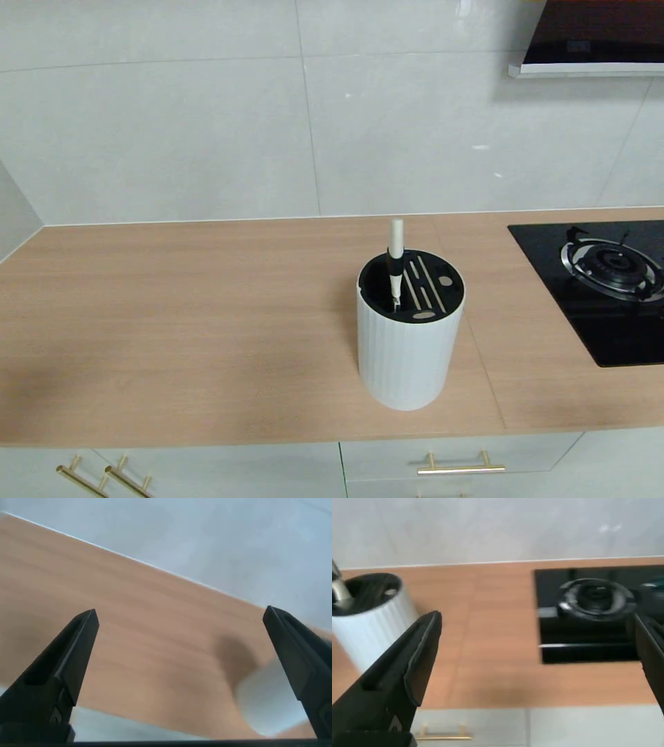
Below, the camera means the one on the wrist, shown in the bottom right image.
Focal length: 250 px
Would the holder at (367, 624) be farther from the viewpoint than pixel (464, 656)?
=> no
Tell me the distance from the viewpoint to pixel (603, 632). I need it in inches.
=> about 24.2 in
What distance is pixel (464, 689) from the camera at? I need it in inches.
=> about 20.9 in
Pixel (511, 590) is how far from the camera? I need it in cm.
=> about 79.7 cm
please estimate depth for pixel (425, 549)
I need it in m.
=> about 0.952 m
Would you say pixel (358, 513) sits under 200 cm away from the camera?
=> yes
